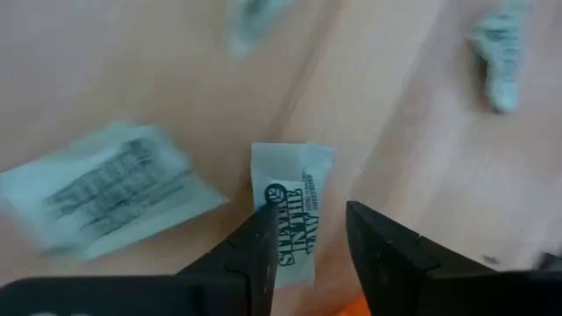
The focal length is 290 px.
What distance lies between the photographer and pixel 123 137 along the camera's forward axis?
3.19 inches

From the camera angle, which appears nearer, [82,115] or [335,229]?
[82,115]

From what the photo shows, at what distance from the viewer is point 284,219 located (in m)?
0.10

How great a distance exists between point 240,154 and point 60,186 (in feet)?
0.17

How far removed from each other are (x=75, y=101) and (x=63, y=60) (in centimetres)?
1.1

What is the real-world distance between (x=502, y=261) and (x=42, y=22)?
23.1cm

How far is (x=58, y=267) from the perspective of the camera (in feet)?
0.27

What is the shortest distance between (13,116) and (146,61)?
35 millimetres

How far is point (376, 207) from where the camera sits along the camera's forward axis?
121 mm

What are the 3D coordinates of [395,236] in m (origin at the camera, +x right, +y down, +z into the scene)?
(0.030, 0.020, 0.075)

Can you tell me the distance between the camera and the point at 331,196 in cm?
11.2

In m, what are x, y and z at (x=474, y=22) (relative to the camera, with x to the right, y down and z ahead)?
(0.081, -0.059, 0.119)

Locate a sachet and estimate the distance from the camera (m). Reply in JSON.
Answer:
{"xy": [291, 219], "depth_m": 0.106}

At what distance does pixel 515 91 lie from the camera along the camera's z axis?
0.13m

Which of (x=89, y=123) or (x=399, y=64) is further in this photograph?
(x=399, y=64)

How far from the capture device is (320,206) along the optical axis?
0.11 meters

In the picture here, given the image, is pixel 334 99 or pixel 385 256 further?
pixel 334 99

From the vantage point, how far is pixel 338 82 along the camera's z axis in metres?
0.10
